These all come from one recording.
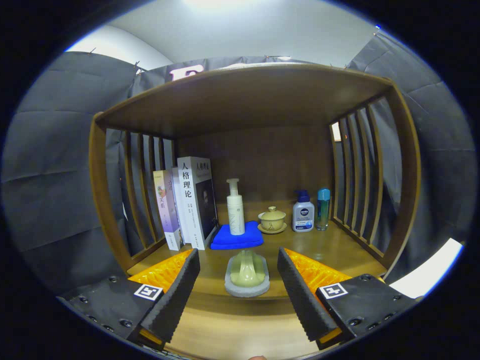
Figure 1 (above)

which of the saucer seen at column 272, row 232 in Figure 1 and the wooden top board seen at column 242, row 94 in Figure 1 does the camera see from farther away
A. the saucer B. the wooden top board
A
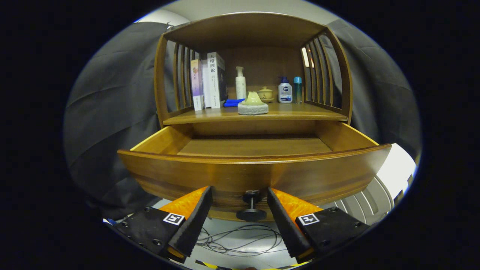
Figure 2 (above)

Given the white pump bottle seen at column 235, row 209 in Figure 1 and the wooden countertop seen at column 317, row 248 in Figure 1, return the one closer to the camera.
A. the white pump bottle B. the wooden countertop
B
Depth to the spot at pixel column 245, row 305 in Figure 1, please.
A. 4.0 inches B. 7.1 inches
B
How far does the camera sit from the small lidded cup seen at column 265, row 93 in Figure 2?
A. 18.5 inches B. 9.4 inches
A
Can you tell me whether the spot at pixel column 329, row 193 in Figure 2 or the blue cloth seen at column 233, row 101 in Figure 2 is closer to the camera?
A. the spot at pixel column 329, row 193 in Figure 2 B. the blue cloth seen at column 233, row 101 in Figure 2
A
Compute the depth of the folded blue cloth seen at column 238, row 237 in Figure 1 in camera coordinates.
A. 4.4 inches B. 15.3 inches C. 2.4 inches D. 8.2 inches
B
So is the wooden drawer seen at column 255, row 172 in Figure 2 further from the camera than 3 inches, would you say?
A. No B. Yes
B
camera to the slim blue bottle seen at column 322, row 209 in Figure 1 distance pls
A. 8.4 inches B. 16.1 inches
B
